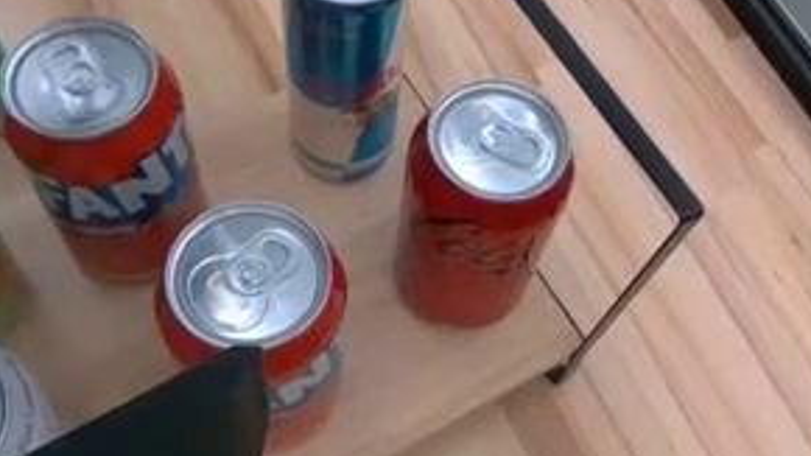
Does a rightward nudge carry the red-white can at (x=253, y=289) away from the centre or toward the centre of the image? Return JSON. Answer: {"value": "toward the centre"}
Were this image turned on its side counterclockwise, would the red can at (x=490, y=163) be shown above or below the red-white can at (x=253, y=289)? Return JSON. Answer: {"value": "above"}
